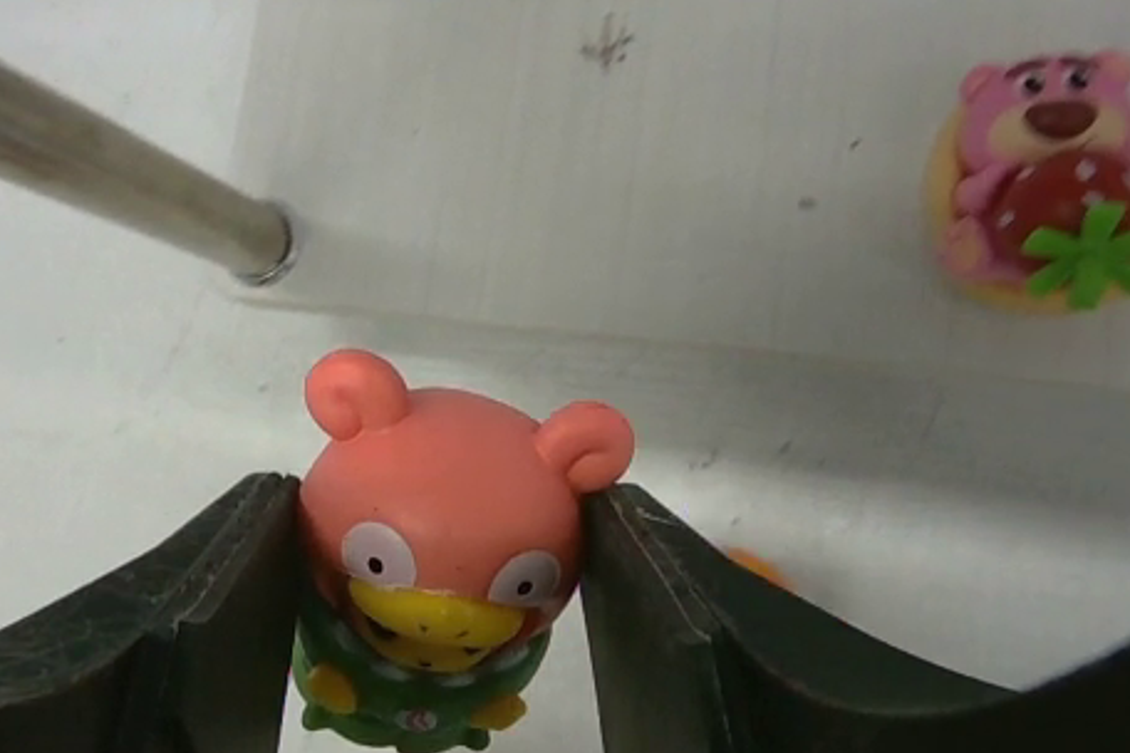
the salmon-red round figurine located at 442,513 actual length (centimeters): 5.6
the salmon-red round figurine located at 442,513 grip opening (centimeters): 3.7
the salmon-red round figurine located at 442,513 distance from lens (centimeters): 12.4
